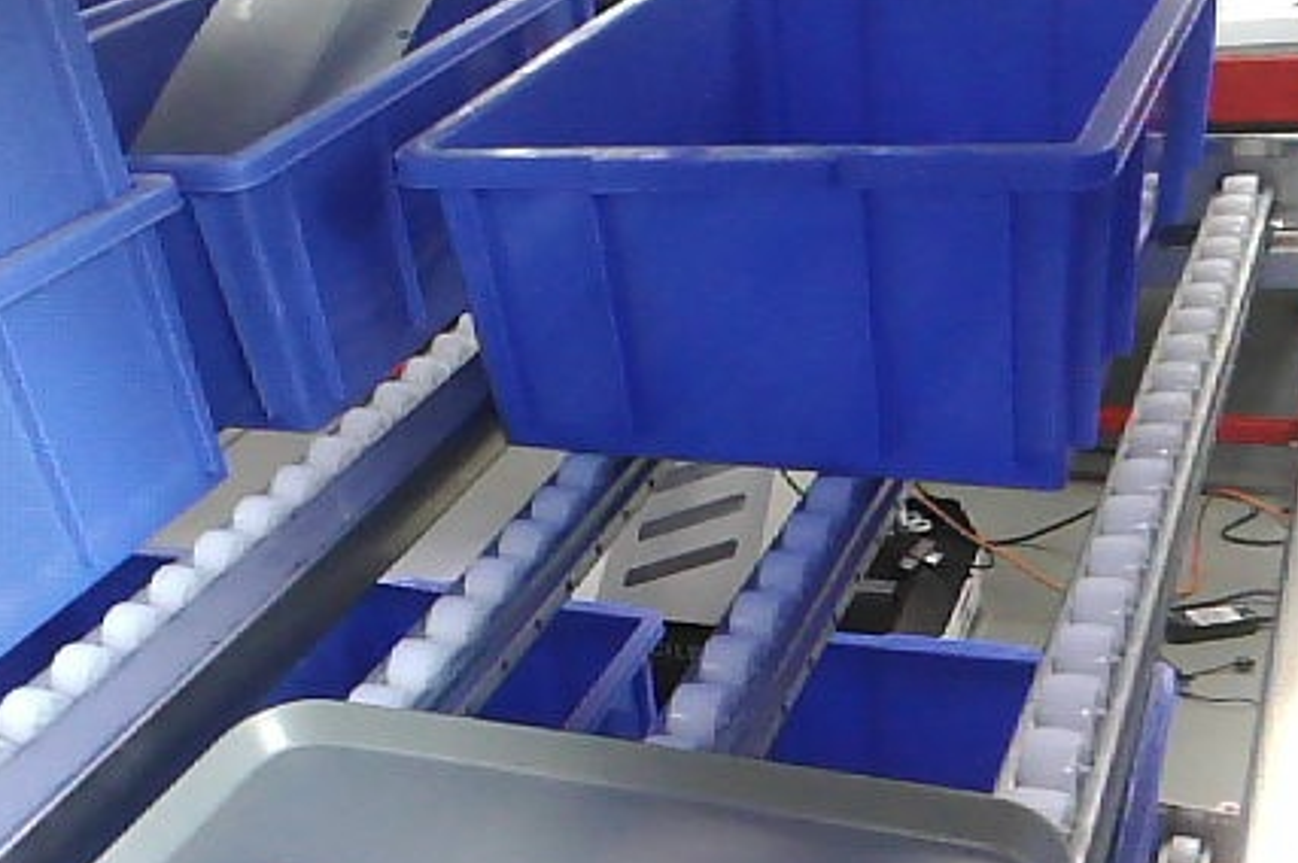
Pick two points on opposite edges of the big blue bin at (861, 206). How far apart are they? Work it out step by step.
Actual span: about 34.0 cm
Edge pixels: (448, 206), (1138, 206)
Span in pixels = 1138 - 448 = 690 px
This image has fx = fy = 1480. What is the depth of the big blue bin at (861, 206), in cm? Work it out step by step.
Distance = focal length * actual span / span in pixels = 1480 * 34.0 / 690 = 72.9 cm
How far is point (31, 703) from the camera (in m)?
0.66
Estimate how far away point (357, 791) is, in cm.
59.5
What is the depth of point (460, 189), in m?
0.75
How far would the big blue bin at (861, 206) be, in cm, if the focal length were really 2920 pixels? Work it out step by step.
Distance = focal length * actual span / span in pixels = 2920 * 34.0 / 690 = 143.9 cm
